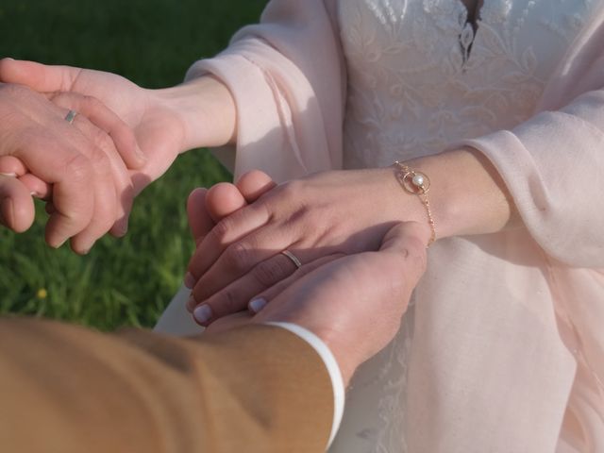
Operator: the depth at the delicate gold chain near (418,190), in centimetres?
Robot: 101.4
Operator: closer one? the white shirt cuff near (328,366) / the surface at (280,201)
Robot: white shirt cuff near (328,366)
Operator: Is distance camera to the surface at (570,347) smaller than 80 cm? (Y/N)
Robot: N
Operator: Distance, the delicate gold chain near (418,190) to the white shirt cuff near (328,366), in centimetres?
Robot: 22.9
Operator: Give me the range from the camera to the surface at (144,99). [centimetres]
Robot: 110.8
